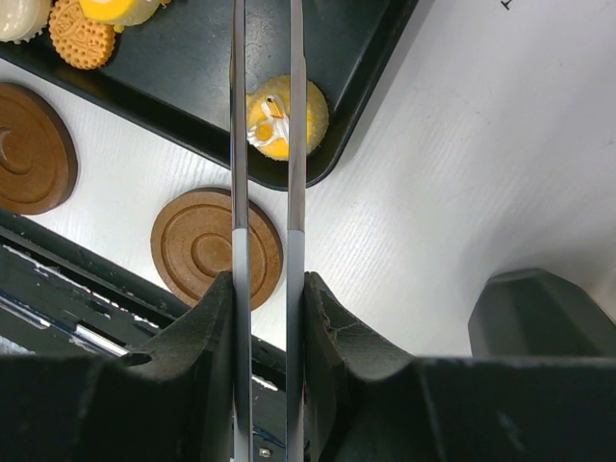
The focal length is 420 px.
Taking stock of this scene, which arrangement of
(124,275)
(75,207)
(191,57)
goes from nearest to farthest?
(191,57), (75,207), (124,275)

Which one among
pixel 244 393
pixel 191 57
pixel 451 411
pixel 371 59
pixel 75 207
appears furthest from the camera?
pixel 75 207

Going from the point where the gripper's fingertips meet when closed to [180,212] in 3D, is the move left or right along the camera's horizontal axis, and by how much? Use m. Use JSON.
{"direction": "left", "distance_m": 0.086}

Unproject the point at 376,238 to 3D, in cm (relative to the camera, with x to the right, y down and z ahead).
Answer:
(4.9, 0.5, 30.7)

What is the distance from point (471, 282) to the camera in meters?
0.308

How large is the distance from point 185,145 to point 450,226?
0.625 ft

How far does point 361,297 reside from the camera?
0.328m

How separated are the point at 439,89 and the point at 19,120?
0.313 metres

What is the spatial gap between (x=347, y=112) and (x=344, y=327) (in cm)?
19.4

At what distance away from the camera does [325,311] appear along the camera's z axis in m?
0.104

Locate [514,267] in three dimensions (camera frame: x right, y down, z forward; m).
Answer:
(0.142, 0.025, 0.298)

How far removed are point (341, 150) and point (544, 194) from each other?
133 millimetres

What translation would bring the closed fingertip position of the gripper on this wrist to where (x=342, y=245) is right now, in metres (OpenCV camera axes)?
(0.038, -0.006, 0.166)

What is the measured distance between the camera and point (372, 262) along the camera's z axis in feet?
1.034

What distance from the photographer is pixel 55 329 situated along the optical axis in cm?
39.8

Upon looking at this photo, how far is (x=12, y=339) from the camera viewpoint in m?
0.415

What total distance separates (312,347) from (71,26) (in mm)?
292

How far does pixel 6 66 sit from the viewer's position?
305mm

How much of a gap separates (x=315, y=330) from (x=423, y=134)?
21.1 cm

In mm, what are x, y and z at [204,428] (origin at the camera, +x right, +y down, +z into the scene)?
(-17, 33, 68)

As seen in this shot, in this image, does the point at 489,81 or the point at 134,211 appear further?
the point at 134,211

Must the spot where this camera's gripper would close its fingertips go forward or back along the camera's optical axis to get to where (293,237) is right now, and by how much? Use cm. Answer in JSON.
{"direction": "back", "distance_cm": 2.3}

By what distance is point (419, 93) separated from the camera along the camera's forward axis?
0.266 metres

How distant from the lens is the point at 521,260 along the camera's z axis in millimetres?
295

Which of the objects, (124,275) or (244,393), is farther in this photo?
(124,275)

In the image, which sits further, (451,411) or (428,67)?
(428,67)

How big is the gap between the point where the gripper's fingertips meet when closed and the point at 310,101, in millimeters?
147
